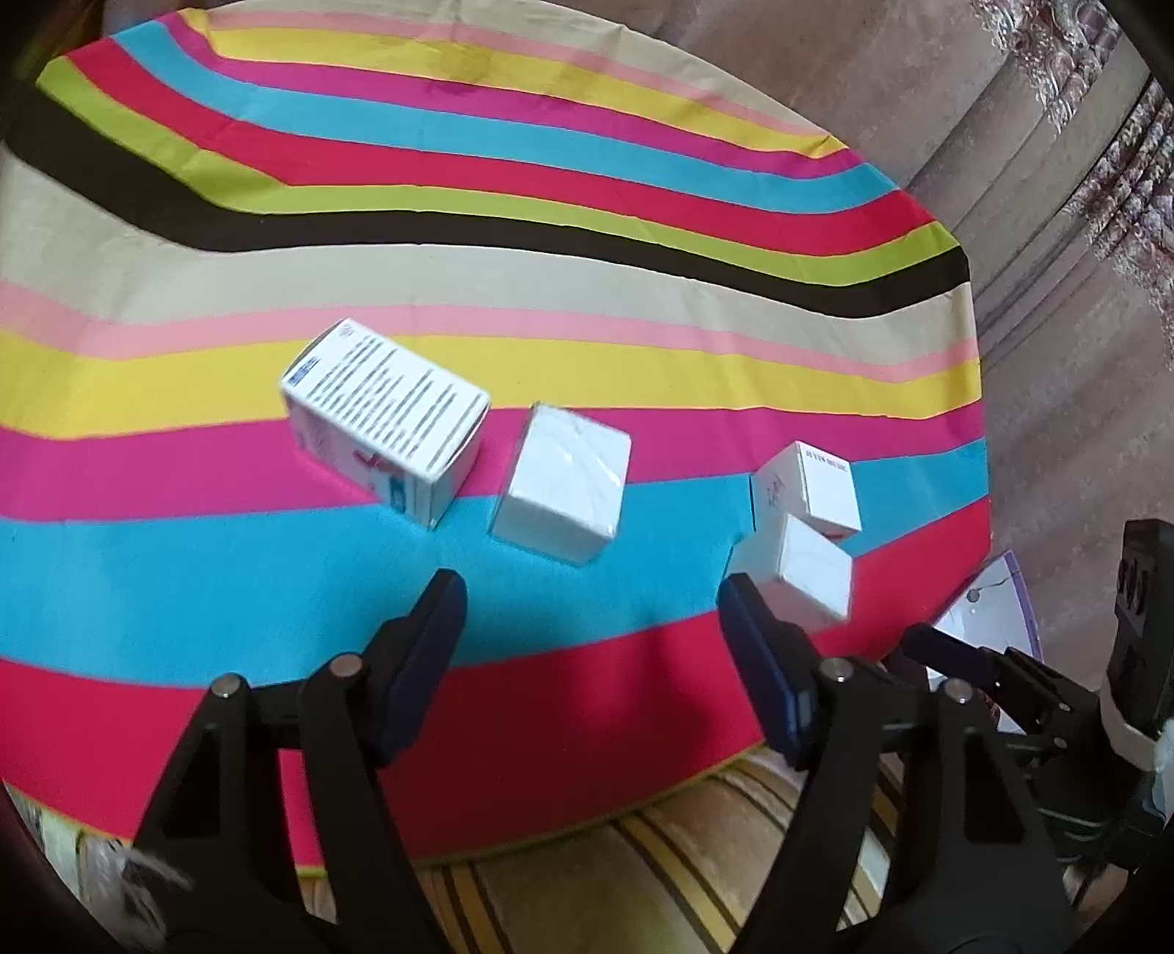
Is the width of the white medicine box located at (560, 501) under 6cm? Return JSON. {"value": true}
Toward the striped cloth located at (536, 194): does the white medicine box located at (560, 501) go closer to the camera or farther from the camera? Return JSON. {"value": "farther"}
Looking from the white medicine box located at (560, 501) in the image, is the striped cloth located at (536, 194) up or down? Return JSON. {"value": "up"}
